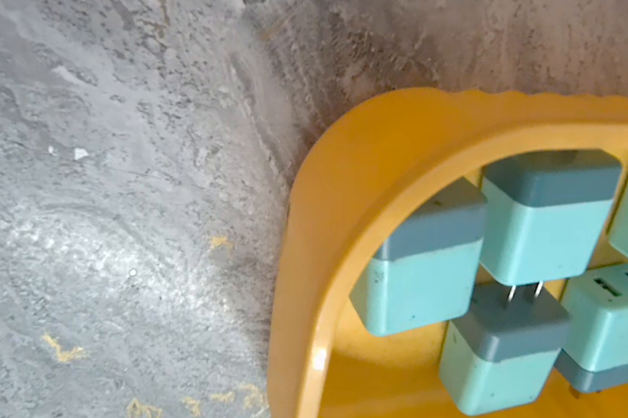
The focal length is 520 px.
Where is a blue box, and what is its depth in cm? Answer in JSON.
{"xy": [413, 288], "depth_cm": 16.8}
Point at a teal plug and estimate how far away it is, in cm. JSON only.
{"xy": [617, 301], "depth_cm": 21.3}
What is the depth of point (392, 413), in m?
0.222
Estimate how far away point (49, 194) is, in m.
0.149
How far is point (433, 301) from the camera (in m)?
0.173
